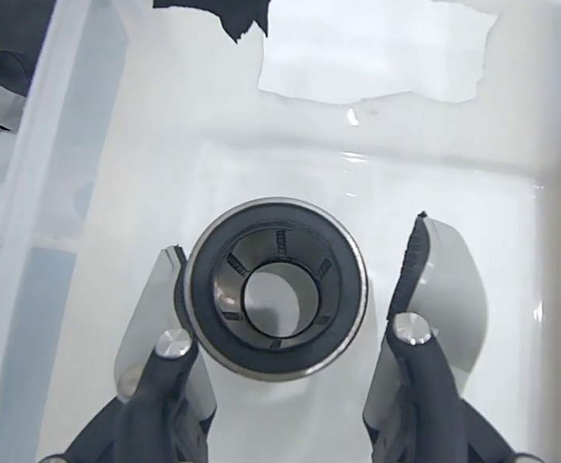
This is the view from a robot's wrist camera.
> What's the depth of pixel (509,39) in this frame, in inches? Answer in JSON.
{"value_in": 4.2}
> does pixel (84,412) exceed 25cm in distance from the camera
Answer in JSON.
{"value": false}
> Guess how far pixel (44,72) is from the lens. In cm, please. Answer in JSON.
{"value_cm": 9.0}
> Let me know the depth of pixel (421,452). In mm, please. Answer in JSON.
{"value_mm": 61}
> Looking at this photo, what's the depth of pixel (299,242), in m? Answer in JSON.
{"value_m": 0.114}
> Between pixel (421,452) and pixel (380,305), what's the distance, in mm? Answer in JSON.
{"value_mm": 110}
